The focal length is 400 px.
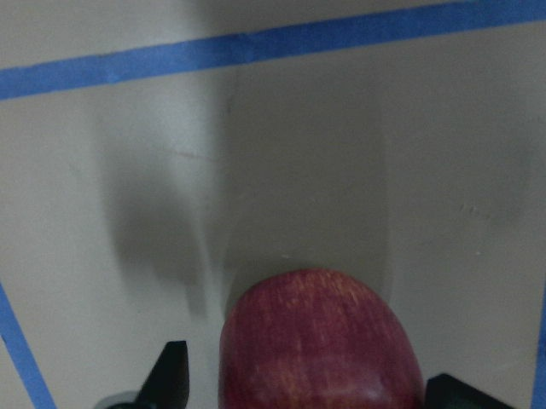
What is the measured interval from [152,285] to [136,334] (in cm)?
2.7

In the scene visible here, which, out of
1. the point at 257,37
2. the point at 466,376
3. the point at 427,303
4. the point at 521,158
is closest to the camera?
the point at 466,376

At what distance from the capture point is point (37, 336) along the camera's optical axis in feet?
0.567

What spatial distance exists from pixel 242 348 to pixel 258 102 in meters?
0.089

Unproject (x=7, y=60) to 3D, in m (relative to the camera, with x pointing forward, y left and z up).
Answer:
(0.135, 0.092, 0.050)

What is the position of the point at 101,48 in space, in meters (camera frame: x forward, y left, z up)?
(0.136, 0.059, 0.054)

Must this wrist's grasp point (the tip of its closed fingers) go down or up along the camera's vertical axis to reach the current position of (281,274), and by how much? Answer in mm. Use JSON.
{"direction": "up", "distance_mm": 29}

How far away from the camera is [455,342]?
0.621 ft

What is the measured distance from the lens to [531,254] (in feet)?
0.575

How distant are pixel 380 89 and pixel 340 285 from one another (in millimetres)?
77

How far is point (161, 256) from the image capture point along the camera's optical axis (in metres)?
0.164

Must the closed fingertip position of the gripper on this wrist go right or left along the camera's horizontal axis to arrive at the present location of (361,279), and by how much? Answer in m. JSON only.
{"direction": "right", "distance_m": 0.025}

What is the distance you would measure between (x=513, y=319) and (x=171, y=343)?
0.156m

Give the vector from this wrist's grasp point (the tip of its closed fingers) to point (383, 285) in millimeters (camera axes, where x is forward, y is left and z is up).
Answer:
(15, -36, 22)

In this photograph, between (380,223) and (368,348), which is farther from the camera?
(380,223)

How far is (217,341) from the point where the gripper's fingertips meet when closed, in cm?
4.4

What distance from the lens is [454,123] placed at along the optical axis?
0.501ft

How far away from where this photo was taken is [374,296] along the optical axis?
0.163 m

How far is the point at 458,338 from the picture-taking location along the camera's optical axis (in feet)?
0.619

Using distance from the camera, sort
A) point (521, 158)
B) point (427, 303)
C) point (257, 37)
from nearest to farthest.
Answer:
1. point (257, 37)
2. point (521, 158)
3. point (427, 303)

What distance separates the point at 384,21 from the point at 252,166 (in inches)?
2.75

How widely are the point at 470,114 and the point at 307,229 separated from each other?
77 millimetres

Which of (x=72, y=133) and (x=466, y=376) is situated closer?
(x=466, y=376)

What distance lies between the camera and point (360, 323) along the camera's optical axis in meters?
0.141

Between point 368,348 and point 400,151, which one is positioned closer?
point 368,348

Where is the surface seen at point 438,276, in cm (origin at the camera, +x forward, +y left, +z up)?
(17.6, -7.3, -3.1)

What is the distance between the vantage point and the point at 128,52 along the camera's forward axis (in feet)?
0.448
